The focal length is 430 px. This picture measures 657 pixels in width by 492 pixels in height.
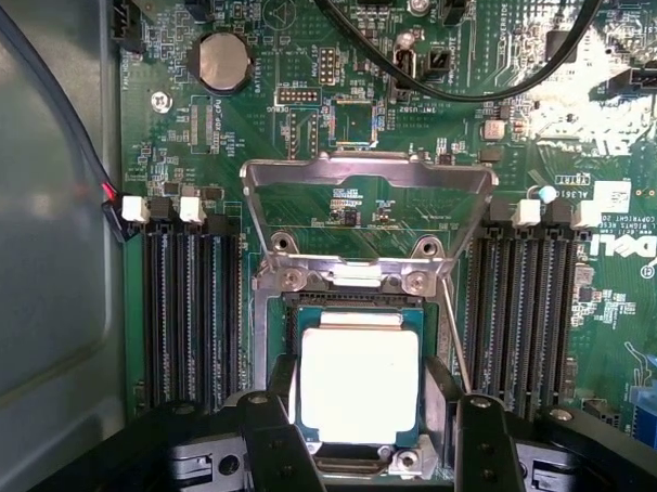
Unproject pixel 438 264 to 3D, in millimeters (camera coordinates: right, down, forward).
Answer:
(41, 7, 160)

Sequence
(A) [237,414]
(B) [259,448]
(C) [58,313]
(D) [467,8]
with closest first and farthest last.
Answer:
(B) [259,448]
(A) [237,414]
(C) [58,313]
(D) [467,8]

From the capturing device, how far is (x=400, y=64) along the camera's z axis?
14.6 cm

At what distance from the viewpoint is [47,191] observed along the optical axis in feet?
0.419

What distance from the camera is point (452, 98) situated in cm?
14.1

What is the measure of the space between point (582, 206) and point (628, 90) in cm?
4.9

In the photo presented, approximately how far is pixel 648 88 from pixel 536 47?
0.040 meters

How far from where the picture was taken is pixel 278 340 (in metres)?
0.167

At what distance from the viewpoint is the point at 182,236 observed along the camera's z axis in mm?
161

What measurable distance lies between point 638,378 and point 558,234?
0.071m

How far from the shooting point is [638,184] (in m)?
0.159

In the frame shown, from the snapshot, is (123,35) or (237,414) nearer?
(237,414)

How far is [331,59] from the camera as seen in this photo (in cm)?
15.9

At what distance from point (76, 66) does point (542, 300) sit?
7.26 inches

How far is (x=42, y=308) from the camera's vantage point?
12.7 cm

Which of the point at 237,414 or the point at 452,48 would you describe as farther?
the point at 452,48

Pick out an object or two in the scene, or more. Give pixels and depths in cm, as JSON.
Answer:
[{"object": "open socket", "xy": [350, 284], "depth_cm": 15.9}, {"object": "green motherboard", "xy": [303, 121], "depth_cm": 16.2}, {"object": "cpu", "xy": [359, 392], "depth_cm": 14.4}]

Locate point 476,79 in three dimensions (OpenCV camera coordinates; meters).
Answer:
(0.054, -0.061, 0.158)
